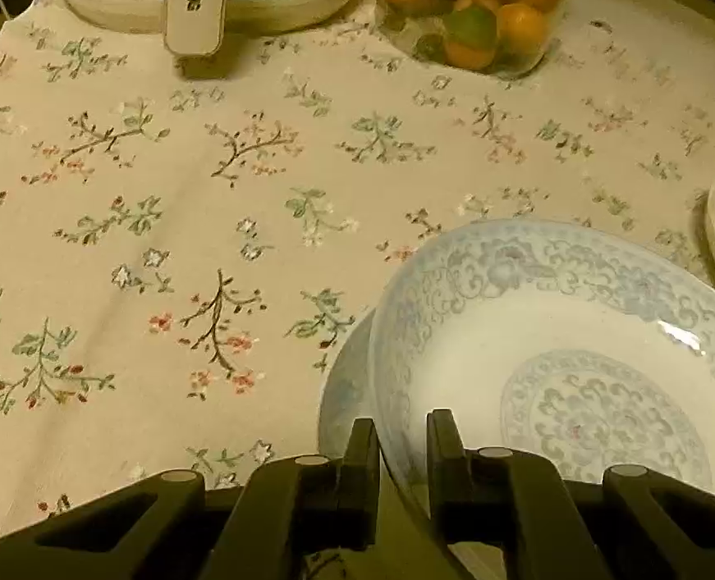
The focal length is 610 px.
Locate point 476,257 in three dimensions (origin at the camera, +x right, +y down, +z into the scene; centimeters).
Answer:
(4.1, -1.1, 21.0)

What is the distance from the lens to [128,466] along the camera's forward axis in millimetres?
214

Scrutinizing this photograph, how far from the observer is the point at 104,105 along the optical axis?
32.0 centimetres

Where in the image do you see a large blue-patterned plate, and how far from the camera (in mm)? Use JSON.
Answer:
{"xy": [588, 354], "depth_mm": 206}

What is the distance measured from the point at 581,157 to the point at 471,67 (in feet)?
0.32

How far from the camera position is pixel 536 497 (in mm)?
85

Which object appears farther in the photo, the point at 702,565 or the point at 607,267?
the point at 607,267

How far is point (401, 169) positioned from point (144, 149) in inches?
5.56

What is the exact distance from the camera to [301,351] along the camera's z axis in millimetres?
258

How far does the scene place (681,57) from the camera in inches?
20.52

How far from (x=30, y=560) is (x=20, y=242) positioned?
0.24 meters

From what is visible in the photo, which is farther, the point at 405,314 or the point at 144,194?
the point at 144,194

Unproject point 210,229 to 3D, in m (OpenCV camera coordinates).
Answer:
(-0.070, -0.029, 0.285)

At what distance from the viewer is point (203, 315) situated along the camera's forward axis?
0.26 m

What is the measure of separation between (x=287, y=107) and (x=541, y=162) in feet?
0.52

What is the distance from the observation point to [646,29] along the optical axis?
0.52 metres

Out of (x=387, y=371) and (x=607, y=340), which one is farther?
(x=607, y=340)

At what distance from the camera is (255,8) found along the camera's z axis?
363 millimetres
